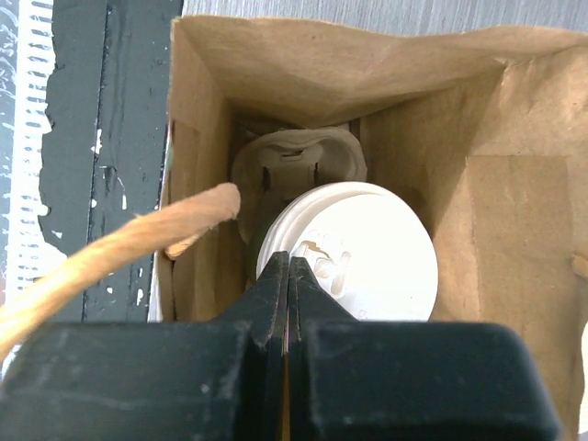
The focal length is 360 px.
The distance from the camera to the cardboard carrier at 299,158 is 0.294 m.
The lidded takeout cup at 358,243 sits 0.156 m from the camera.
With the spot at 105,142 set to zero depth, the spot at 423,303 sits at -0.163 m.
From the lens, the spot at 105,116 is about 0.324 m away.
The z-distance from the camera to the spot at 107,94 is 0.321 m.
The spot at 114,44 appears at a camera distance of 0.314 m.
